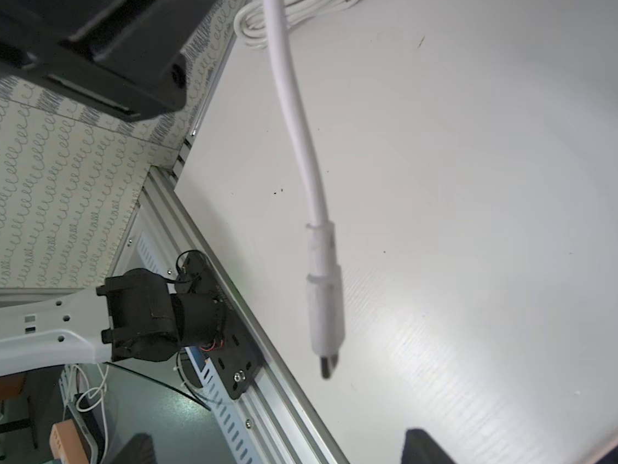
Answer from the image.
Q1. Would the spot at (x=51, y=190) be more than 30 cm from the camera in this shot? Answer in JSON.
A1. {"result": true}

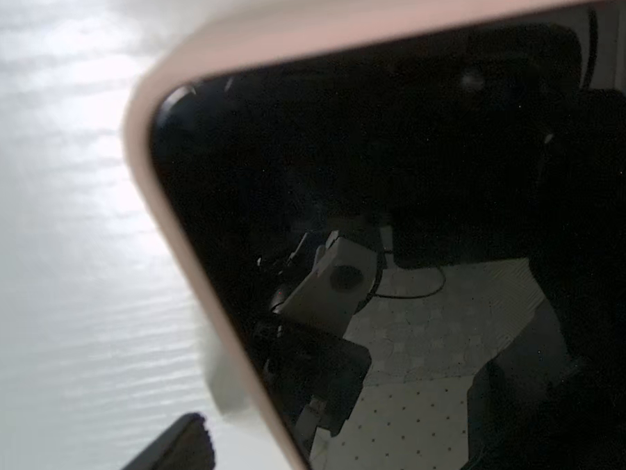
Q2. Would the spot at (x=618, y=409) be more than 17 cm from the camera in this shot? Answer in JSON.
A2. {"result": false}

